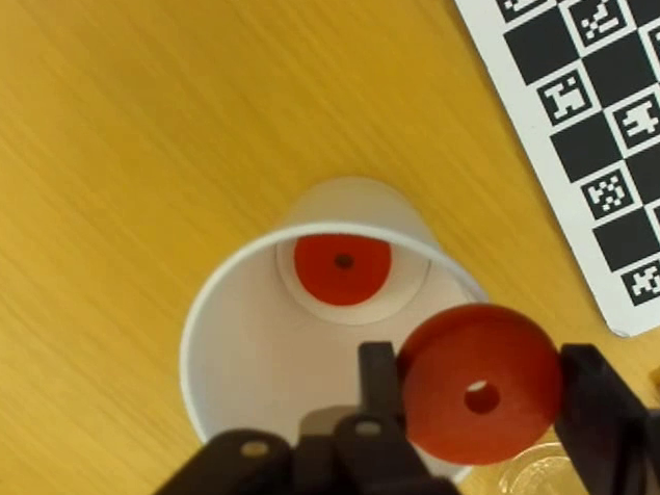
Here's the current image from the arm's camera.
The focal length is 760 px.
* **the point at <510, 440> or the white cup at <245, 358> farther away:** The white cup at <245, 358>
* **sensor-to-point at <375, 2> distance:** 27.2 cm
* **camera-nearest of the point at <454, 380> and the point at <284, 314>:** The point at <454, 380>
